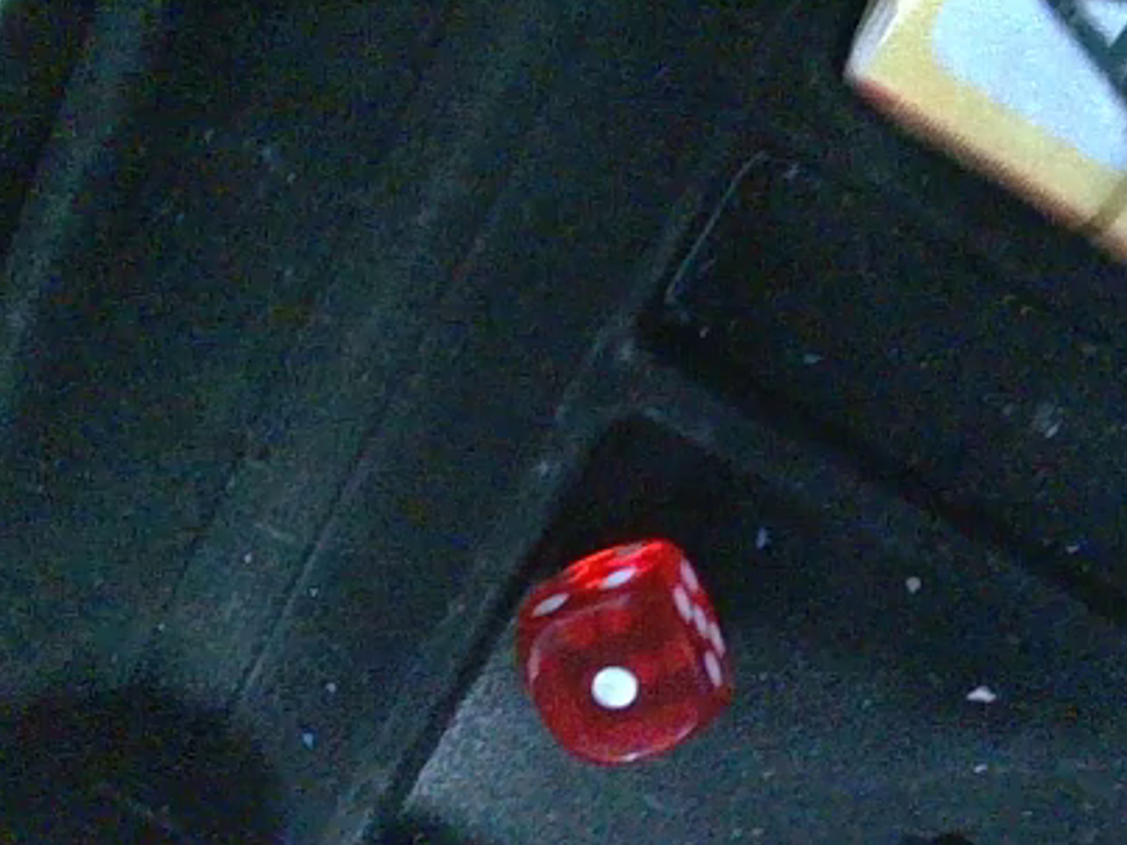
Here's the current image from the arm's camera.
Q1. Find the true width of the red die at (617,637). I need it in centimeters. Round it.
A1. 2 centimeters

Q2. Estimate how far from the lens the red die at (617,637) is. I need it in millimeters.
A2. 103 millimeters

